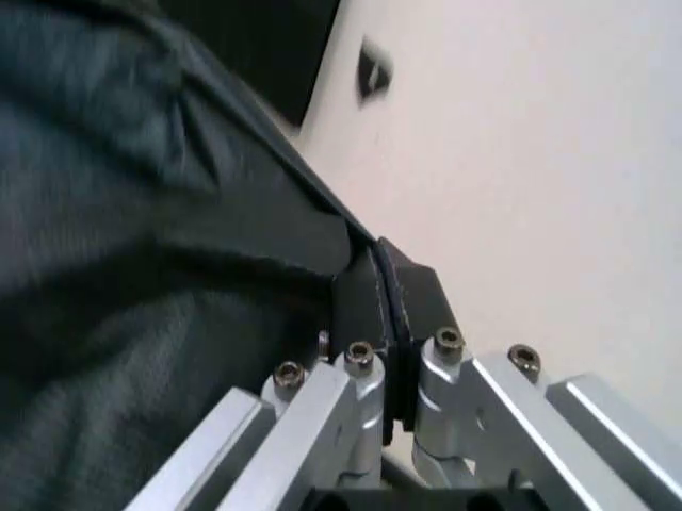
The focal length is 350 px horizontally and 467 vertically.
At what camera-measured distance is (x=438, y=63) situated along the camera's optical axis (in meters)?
0.367

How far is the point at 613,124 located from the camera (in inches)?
13.35

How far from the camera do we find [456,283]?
45.1 cm

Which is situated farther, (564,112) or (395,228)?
(395,228)

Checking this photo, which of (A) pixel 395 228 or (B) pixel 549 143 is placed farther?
(A) pixel 395 228

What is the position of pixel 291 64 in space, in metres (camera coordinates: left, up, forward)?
(0.050, 0.165, 0.394)

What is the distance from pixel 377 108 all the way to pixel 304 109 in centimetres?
8.7

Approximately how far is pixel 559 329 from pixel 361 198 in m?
0.278

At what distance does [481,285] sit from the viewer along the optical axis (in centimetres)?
44.2

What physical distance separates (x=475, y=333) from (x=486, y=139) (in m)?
0.197

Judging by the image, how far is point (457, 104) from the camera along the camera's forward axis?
376 mm

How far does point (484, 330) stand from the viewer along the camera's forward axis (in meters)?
0.461

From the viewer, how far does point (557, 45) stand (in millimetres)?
327

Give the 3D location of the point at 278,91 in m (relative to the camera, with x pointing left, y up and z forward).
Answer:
(0.067, 0.148, 0.410)

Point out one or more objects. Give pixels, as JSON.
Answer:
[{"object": "bag", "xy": [160, 213]}]

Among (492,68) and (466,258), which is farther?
(466,258)

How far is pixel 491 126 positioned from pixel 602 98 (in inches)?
3.94

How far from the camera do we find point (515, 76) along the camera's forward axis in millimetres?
348
